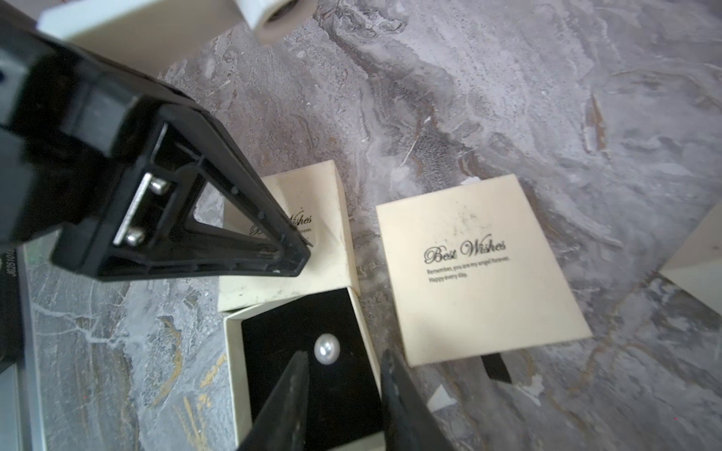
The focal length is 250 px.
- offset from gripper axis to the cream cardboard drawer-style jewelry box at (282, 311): left: 39 mm, down: 22 mm
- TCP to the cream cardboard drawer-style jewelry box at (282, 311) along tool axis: 49 mm
